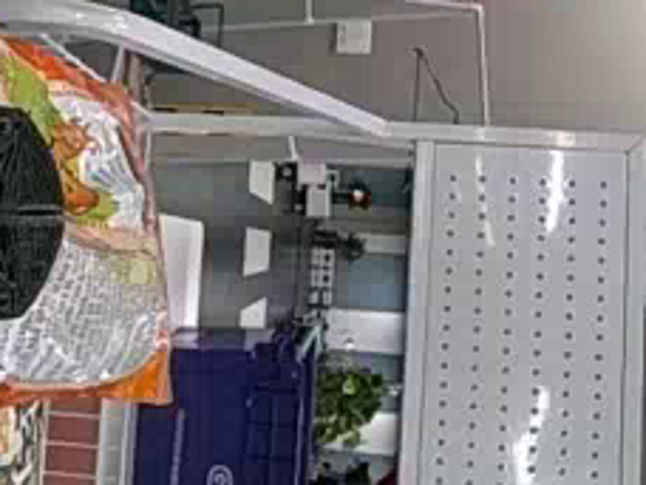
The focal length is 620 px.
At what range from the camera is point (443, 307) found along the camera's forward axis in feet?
1.760

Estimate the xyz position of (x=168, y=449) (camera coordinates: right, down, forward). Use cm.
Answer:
(-30.3, 40.3, 119.2)

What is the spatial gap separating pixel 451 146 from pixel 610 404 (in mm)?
249

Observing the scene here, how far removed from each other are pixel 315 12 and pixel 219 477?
1664mm

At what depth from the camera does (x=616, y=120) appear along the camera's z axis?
2127 mm

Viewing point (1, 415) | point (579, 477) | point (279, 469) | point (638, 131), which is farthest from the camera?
point (638, 131)

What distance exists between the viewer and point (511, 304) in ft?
1.754

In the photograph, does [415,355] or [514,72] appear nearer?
[415,355]

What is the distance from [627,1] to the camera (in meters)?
2.119

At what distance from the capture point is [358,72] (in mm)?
2195

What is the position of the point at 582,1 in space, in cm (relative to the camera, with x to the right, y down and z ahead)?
(88.1, -82.6, 213.3)

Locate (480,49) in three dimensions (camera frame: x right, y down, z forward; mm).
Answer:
(533, -662, 2123)

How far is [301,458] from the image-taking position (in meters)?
1.292

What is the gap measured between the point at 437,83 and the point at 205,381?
1405mm

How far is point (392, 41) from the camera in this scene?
218.2 cm

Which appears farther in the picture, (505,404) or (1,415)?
(505,404)

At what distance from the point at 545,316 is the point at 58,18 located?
0.434m

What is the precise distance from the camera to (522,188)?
53.8 centimetres

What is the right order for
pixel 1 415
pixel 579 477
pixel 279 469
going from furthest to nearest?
pixel 279 469, pixel 579 477, pixel 1 415

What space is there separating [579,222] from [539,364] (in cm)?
12.3

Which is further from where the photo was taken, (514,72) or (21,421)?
(514,72)

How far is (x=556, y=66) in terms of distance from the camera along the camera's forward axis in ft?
7.024

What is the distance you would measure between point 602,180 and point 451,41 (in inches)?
69.01
